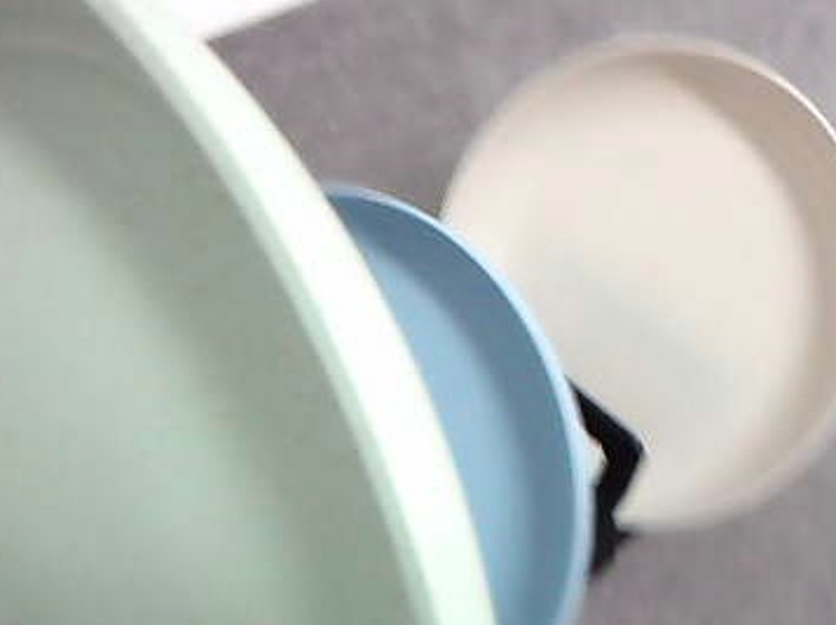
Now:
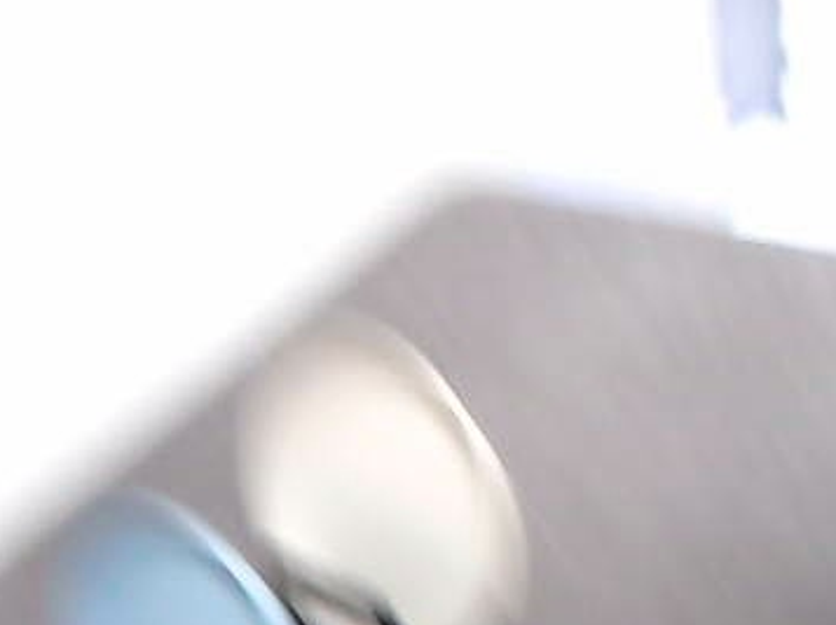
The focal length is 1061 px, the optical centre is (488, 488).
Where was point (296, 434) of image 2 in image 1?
[539, 148]
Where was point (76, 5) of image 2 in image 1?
out of view
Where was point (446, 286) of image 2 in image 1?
[674, 0]
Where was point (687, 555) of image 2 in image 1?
out of view
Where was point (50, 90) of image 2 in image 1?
out of view
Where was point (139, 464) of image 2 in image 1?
hidden
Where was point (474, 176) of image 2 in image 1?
out of view
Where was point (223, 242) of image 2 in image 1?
out of view
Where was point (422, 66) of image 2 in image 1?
out of view
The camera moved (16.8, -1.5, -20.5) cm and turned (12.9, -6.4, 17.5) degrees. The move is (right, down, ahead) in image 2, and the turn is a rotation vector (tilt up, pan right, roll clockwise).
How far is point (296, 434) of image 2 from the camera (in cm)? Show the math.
In image 1: (539, 148)
Lens distortion: small
With the camera's turn undone = (539, 148) rotated by (-12.9, 6.4, -17.5) degrees = (587, 376)
Shift in x = 587 - 296 = 291 px
Pixels from centre = 587 - 488 = 99 px
Depth = (focal length * move right - pixels from centre * move ahead) / shift = (1061 * 16.8 - 99 * (-20.5)) / 291 = (17824.8 - (-2029.5)) / 291 = 19854.3 / 291 = 68.2 cm
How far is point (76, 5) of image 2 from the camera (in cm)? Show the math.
In image 1: out of view, so can't triangulate
Estimated depth ~ 79.7 cm
